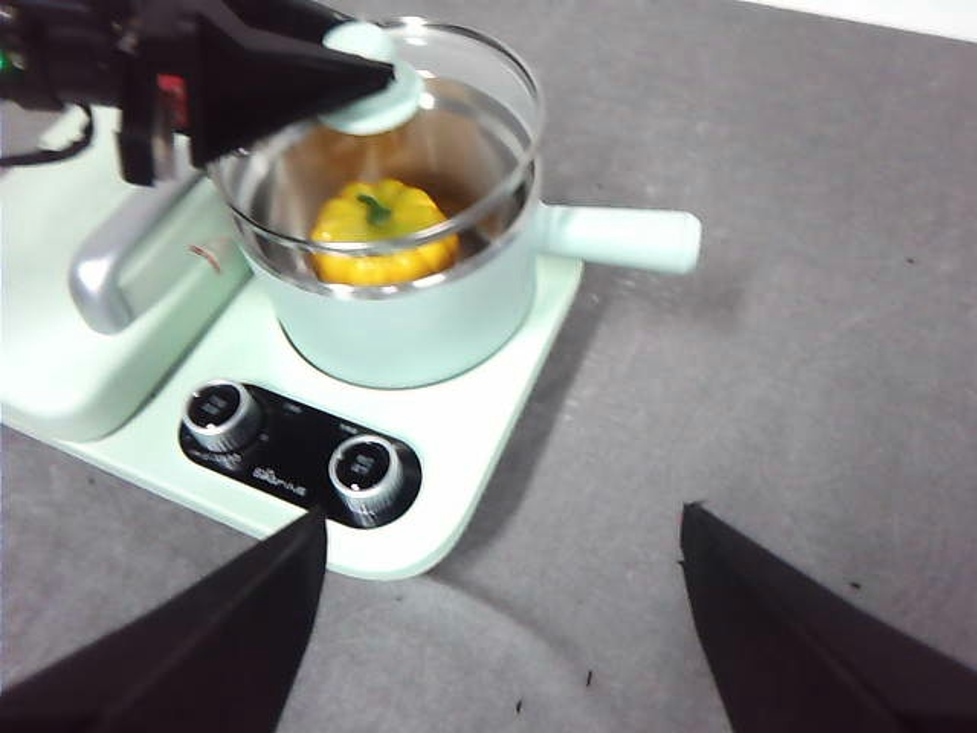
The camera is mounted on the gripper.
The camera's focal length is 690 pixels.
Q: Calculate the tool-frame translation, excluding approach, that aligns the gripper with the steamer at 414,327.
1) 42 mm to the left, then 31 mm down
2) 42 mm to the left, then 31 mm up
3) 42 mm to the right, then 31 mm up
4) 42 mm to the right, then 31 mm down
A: 1
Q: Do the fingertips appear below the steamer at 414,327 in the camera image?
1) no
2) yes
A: 2
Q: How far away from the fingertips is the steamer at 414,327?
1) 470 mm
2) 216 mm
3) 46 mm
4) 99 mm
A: 2
